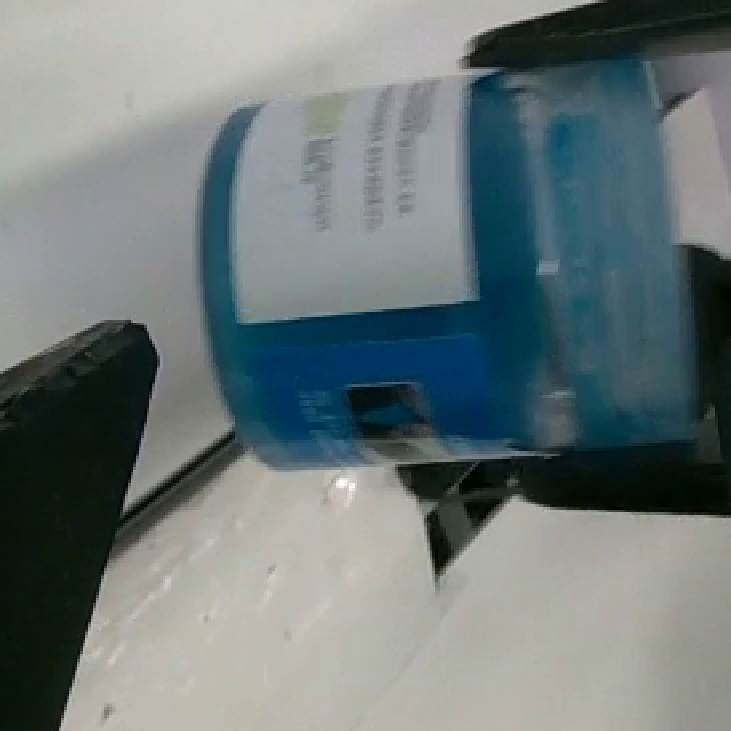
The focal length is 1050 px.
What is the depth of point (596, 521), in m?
0.636
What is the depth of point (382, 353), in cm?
15.1
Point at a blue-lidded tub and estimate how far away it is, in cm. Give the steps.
Position in the image: (444, 273)
Opposite edges: (203, 295), (672, 248)
Apparent span = √((672 − 203)² + (295 − 248)²) = 471 px
True span ≈ 6.9 cm
Depth = focal length × true span ÷ apparent span = 1050 × 6.9 ÷ 471 = 15.4 cm
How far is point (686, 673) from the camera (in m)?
0.716
